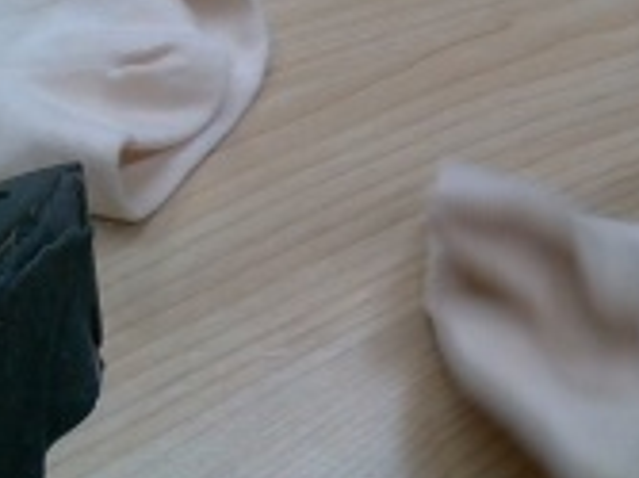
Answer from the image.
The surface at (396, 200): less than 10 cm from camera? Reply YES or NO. NO
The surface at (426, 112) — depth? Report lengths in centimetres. 23.8 cm
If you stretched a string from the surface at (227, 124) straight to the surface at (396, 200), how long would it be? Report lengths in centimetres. 4.9 cm
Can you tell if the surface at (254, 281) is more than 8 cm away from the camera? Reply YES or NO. YES
